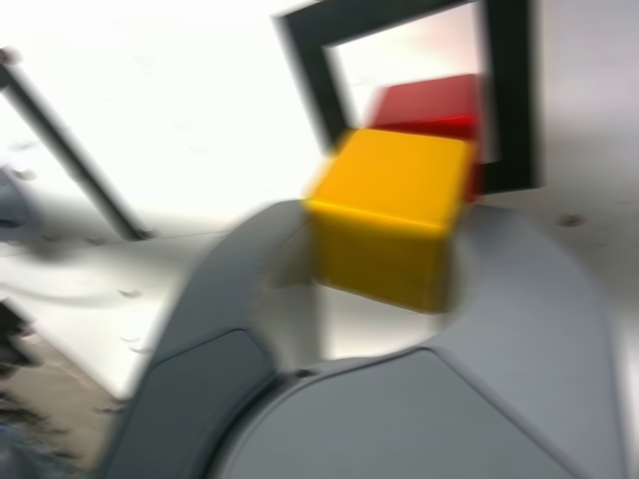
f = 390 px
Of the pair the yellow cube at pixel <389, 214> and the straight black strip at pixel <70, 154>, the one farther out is the straight black strip.
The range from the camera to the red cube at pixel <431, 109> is 144 mm.
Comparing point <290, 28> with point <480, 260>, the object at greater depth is point <290, 28>.
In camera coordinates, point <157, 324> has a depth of 398 mm.
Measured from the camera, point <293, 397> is 59 mm away.
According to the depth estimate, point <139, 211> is 283 mm from the camera.
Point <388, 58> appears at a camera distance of 167 mm.
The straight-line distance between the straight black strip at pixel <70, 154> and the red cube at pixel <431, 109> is 242 mm.
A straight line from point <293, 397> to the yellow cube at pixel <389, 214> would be 54 mm long.
